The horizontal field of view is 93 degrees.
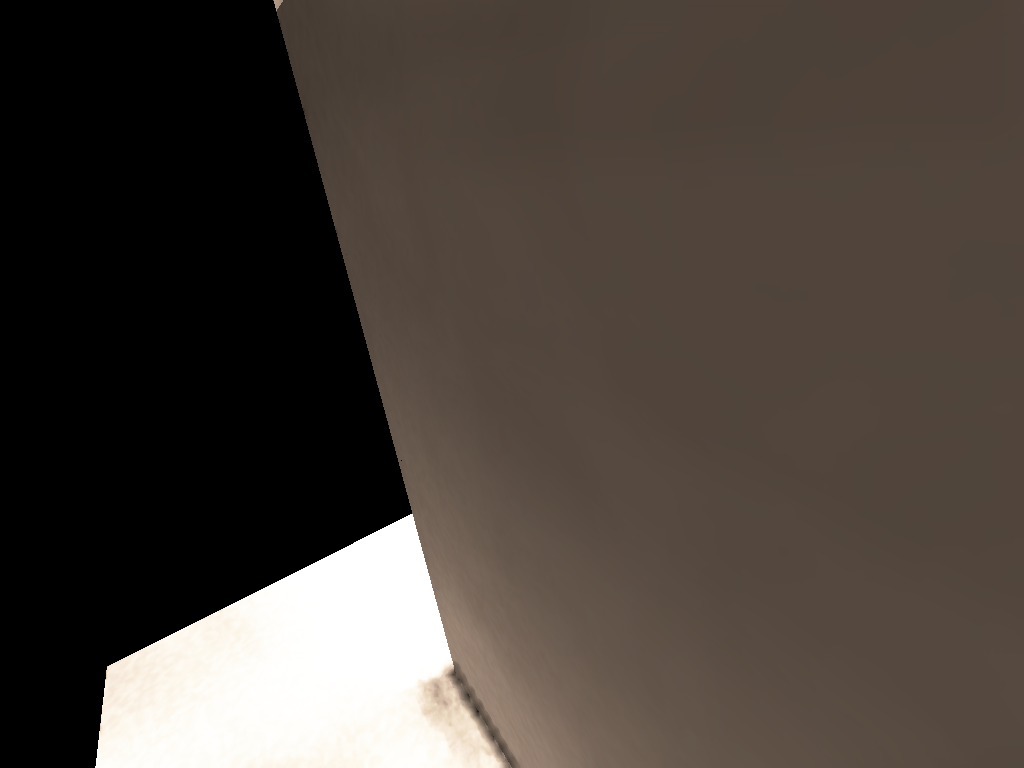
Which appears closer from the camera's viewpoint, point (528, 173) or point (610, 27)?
point (610, 27)

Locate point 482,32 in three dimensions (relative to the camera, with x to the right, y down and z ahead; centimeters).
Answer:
(-3.5, -42.1, 57.8)

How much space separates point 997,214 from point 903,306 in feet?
0.22

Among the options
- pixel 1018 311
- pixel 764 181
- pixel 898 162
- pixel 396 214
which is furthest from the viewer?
pixel 396 214

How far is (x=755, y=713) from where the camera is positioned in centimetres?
58.8

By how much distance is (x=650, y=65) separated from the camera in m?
0.41

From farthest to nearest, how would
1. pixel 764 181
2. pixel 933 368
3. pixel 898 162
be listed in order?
pixel 764 181
pixel 933 368
pixel 898 162

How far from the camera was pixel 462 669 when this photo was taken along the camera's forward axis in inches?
87.74

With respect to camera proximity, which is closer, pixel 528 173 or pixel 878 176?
pixel 878 176

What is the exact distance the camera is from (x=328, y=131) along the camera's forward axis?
3.885 feet

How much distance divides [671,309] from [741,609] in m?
0.35

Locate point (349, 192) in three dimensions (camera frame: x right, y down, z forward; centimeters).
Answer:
(-40.8, -48.1, 121.1)

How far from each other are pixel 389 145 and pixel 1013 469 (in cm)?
96.2

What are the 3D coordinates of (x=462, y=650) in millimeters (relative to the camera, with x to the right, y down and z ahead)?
(-212, 1141, 2065)

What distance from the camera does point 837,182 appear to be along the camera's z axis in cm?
32.6

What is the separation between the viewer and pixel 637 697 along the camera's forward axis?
0.84 metres

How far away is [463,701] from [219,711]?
122.7cm

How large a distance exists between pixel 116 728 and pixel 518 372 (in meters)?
3.04

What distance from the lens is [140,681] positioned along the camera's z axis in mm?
2583

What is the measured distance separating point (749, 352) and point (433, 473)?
1.17 metres

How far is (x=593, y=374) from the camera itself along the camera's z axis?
24.67 inches

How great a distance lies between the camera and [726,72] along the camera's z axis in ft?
1.19

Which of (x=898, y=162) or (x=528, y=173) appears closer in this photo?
(x=898, y=162)
